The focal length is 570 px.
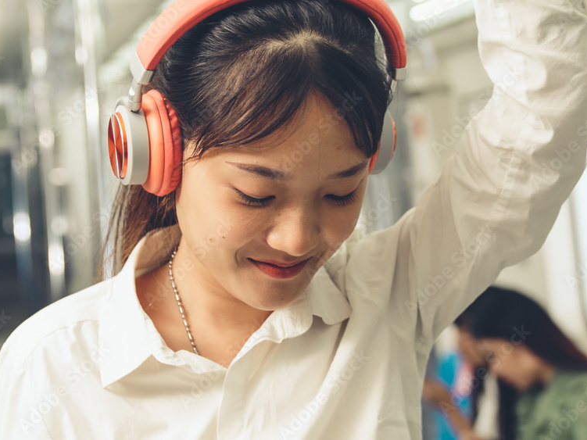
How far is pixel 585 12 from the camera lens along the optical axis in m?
0.78

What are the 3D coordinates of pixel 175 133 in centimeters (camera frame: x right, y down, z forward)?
(-17, -13, 83)

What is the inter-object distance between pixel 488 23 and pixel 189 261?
1.97 ft

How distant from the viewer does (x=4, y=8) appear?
117 inches

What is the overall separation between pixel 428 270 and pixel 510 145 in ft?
0.77

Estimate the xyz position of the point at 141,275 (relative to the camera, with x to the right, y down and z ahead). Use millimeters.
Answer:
(-285, 104, 1053)

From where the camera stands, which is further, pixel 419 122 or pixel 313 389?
pixel 419 122

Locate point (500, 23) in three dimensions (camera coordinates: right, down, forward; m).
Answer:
(0.29, -0.27, 0.80)

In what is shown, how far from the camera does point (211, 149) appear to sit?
0.78m

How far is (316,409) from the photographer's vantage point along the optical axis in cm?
85

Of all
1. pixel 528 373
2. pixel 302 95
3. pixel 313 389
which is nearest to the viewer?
pixel 302 95

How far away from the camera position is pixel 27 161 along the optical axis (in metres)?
3.19

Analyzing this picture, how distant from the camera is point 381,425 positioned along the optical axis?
2.92 feet

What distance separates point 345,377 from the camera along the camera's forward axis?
2.92 ft

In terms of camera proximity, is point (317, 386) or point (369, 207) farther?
point (369, 207)

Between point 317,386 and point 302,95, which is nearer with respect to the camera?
point 302,95

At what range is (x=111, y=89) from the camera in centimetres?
253

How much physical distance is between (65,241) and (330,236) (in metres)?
2.72

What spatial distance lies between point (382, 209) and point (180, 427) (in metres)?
2.01

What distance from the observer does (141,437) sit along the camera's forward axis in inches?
32.4

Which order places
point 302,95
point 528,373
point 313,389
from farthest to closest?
1. point 528,373
2. point 313,389
3. point 302,95

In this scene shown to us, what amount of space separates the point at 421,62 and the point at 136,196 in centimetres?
205

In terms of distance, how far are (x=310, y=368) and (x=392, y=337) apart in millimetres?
152
